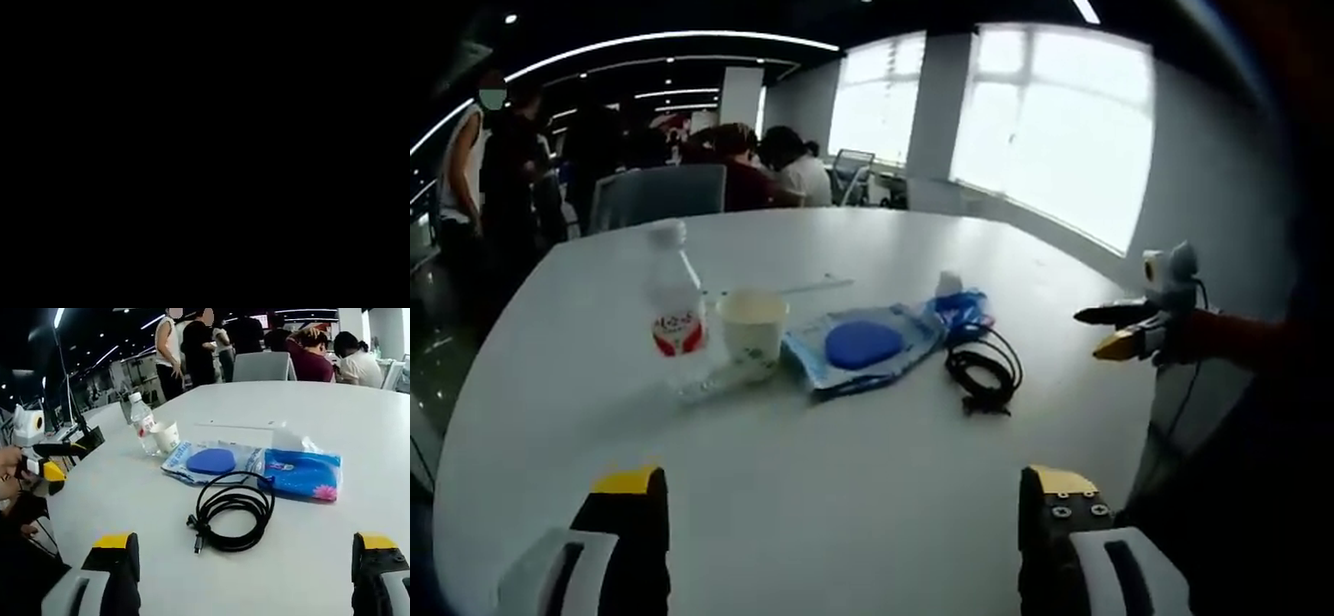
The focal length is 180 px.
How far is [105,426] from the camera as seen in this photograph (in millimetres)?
1964

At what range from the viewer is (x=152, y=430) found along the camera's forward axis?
0.460 meters

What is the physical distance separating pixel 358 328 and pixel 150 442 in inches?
210.69

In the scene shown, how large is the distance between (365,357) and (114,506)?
1670mm

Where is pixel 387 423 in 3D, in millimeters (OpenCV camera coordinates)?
(554, -117, 338)

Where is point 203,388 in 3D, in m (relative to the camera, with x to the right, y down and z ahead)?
(-0.024, -0.487, 1.145)

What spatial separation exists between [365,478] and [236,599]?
0.990 feet

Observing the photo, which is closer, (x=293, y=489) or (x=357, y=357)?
(x=293, y=489)

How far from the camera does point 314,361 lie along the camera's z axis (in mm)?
1007

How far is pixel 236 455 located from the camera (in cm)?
39.6

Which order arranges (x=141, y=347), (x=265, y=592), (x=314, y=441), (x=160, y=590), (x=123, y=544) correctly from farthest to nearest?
(x=141, y=347)
(x=314, y=441)
(x=160, y=590)
(x=265, y=592)
(x=123, y=544)

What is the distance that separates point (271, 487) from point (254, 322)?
8.076ft

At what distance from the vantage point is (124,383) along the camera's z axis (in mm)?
5052

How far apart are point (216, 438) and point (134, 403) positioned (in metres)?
0.247

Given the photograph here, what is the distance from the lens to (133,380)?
5130 mm

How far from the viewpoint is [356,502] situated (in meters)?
0.212

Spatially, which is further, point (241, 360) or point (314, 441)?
point (241, 360)

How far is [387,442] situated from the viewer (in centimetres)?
28.0

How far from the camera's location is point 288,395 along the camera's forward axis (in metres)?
0.684

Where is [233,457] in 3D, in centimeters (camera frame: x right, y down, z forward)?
(6.1, -0.8, 38.7)

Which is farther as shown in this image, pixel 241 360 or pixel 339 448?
pixel 241 360

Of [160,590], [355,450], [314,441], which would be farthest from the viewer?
[314,441]

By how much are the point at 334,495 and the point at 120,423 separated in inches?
93.61
